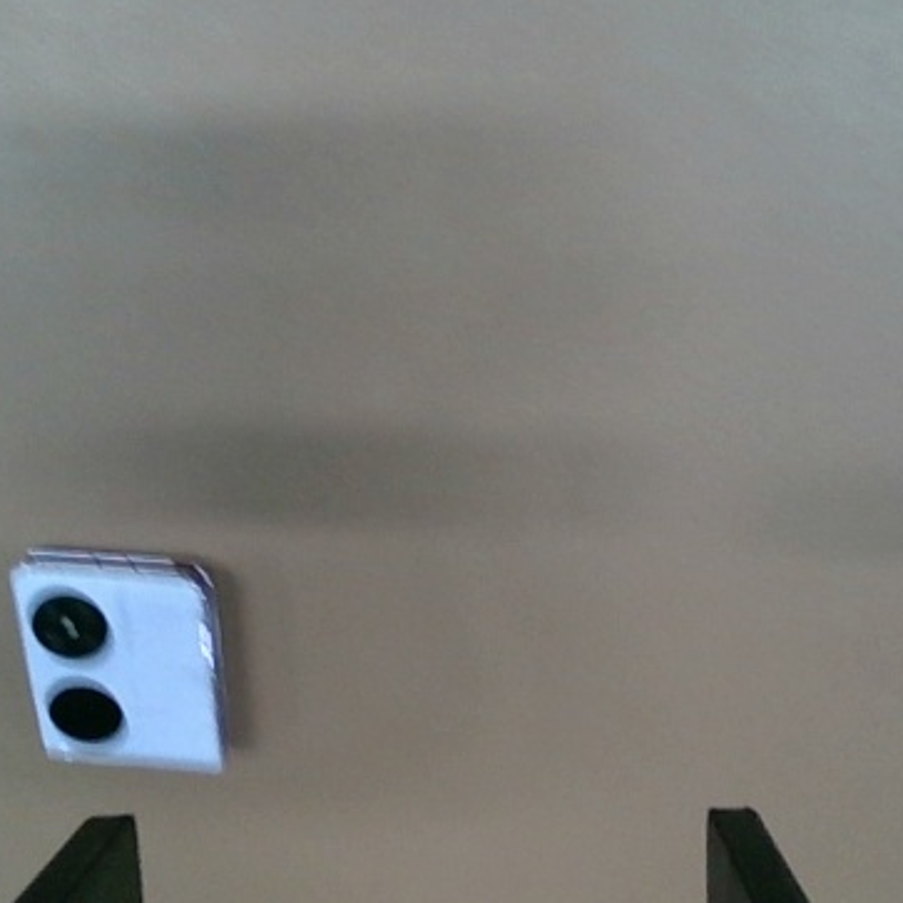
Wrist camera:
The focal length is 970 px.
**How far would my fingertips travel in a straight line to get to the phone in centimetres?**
22.7

